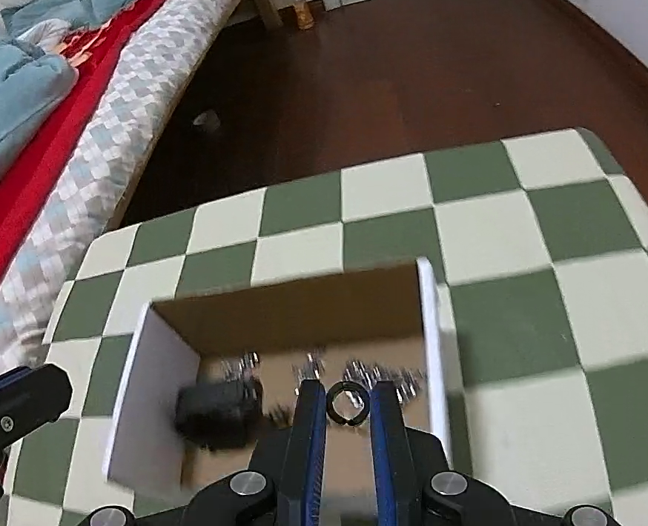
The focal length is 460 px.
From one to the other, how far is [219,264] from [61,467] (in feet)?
0.726

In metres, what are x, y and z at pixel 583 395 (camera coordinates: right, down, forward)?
(0.149, 0.076, 0.225)

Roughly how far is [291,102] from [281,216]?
1158mm

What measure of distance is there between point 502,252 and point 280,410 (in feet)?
0.608

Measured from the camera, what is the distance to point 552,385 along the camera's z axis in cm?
23.5

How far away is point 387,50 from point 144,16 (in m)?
0.851

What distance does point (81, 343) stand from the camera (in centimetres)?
37.9

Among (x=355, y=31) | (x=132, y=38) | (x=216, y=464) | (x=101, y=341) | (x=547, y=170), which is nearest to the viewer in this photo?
(x=216, y=464)

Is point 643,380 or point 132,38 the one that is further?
point 132,38

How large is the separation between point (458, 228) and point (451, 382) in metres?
0.124

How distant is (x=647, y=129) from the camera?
3.037 feet

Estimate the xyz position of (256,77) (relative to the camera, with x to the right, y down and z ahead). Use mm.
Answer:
(-269, -722, 1666)

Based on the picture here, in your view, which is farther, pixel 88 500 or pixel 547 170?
pixel 547 170

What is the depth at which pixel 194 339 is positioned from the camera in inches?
11.99

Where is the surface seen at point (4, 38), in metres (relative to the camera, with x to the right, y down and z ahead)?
(-0.811, -0.569, 0.840)

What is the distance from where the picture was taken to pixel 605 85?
3.538ft

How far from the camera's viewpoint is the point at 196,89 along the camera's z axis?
1.786m

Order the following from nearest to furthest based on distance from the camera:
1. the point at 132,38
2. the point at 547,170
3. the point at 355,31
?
the point at 547,170, the point at 132,38, the point at 355,31

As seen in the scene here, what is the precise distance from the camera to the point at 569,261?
0.283 metres

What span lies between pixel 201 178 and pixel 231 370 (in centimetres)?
109.0

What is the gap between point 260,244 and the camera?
384 millimetres

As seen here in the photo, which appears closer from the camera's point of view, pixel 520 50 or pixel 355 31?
pixel 520 50

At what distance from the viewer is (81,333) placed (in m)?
0.386
